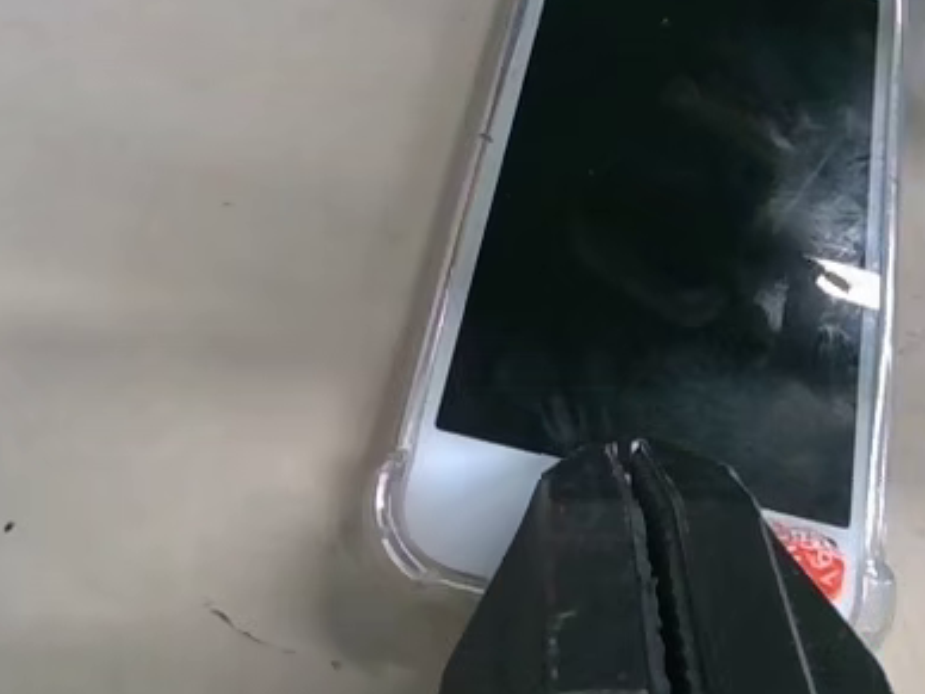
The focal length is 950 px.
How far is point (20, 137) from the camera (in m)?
0.119
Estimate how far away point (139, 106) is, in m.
0.123
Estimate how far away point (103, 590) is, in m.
0.101
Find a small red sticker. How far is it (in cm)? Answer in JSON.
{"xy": [823, 549], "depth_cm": 10.4}
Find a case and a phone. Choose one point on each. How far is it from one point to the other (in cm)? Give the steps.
Case: pixel (878, 585), depth ≈ 11.0 cm
Phone: pixel (671, 263), depth ≈ 11.3 cm
Gap in the image plane ≈ 4.5 cm
Depth gap = 11.3 − 11.0 = 0.3 cm
Distance = √(gap in the image plane² + depth gap²) = √(4.5² + 0.3²) = 4.5 cm
